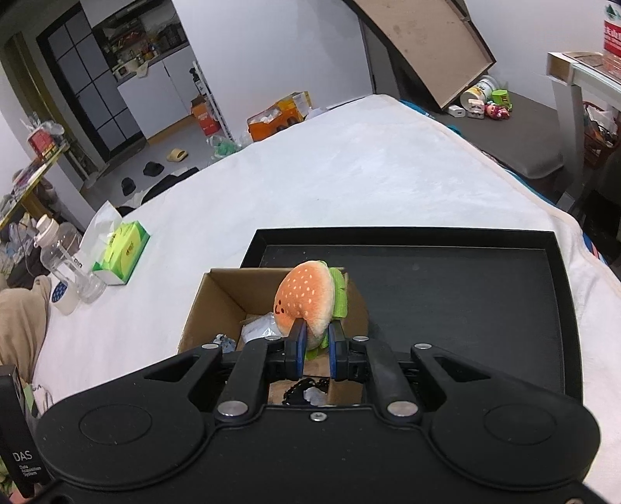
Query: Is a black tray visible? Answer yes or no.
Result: yes
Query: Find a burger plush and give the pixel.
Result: (309, 299)
